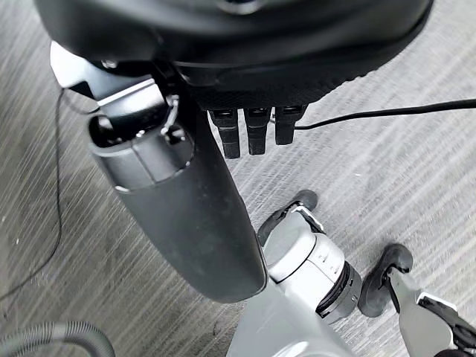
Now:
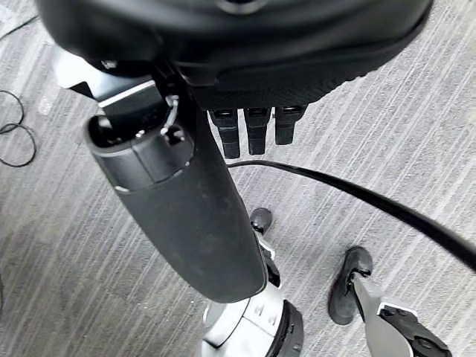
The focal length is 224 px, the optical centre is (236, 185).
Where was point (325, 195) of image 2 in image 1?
[376, 188]
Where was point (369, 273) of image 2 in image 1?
[407, 270]
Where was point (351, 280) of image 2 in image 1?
[387, 275]
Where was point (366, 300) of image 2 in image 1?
[403, 291]
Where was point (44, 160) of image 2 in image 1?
hidden
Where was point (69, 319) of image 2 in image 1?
[113, 261]
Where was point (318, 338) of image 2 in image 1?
[341, 324]
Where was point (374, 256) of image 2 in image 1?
[416, 256]
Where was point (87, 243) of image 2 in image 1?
hidden
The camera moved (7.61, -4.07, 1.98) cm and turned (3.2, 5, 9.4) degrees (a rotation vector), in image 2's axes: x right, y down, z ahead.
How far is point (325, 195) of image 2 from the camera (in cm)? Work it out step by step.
In image 1: (376, 188)
Lens distortion: small
With the camera's turn undone = (376, 188) rotated by (-3.2, -5, -9.4) degrees = (350, 180)
Shift in x = 350 - 325 = 25 px
Pixels from centre = 350 - 236 = 114 px
Depth = (focal length * move right - pixels from centre * move ahead) / shift = (224 * 7.61 - 114 * 1.98) / 25 = (1704.64 - 225.72) / 25 = 1478.92 / 25 = 59.2 cm
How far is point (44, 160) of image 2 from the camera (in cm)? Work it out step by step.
In image 1: hidden, so can't triangulate
Depth by eye: about 65.0 cm
